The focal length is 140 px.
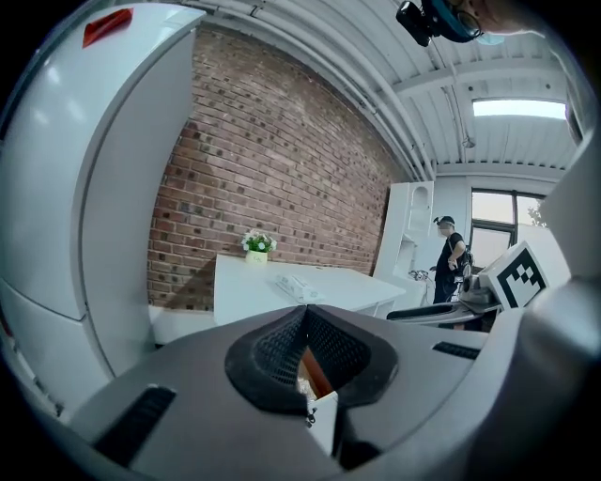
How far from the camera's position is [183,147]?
0.550 meters

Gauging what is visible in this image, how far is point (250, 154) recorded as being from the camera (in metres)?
0.763

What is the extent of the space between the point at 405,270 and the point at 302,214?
1.895 m

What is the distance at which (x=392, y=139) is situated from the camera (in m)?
1.496

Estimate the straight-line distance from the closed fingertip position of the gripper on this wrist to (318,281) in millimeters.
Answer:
672

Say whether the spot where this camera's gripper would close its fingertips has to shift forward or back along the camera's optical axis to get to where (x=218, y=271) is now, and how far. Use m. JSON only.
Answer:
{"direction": "forward", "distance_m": 0.410}

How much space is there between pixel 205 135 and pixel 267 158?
397 millimetres

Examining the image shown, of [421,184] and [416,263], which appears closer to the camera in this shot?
[421,184]

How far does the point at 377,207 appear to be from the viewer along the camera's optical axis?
1.609 meters

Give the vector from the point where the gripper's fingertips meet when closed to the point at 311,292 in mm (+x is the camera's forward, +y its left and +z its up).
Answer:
(344, -22, -125)

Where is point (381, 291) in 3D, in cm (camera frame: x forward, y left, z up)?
(77.9, -49.1, -32.6)

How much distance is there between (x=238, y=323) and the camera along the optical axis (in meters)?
0.077

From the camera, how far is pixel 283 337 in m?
0.078

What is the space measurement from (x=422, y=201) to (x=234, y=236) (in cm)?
193.5

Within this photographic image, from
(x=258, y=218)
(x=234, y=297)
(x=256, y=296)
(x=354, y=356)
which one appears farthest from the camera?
(x=258, y=218)

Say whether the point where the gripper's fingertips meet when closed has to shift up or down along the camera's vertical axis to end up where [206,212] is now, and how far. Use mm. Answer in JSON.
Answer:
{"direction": "up", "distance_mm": 199}

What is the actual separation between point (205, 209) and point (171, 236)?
239 millimetres

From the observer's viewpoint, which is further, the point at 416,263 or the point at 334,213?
the point at 416,263

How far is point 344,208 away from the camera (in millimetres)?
1280

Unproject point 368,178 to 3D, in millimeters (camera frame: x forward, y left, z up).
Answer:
(1435, -744, 686)

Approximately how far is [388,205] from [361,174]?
2.468 feet

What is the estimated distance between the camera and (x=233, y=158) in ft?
2.344

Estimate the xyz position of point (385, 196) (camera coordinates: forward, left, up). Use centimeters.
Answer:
(171.0, -112.2, 57.0)

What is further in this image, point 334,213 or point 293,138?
point 334,213

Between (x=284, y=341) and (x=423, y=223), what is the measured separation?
6.062 feet

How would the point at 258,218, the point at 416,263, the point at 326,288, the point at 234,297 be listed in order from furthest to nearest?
the point at 416,263
the point at 258,218
the point at 326,288
the point at 234,297

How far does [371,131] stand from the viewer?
1.393 m
